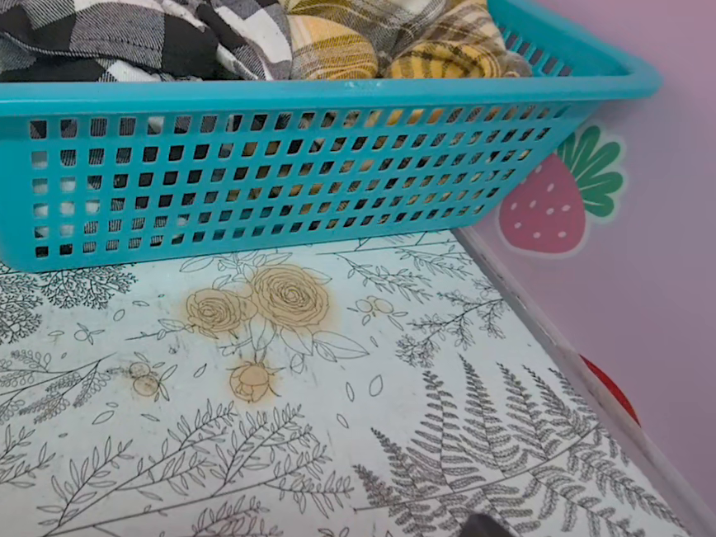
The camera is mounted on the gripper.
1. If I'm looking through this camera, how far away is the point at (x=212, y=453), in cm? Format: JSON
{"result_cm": 20.8}
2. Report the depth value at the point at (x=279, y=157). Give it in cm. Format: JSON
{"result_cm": 23.7}
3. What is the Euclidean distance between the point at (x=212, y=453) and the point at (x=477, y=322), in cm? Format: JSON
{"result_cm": 15.8}
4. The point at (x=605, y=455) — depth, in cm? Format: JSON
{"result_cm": 27.8}
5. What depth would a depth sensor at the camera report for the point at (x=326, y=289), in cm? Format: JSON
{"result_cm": 29.6}
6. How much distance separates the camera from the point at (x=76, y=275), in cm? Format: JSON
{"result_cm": 24.3}
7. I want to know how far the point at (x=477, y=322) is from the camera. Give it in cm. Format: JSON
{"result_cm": 31.5}
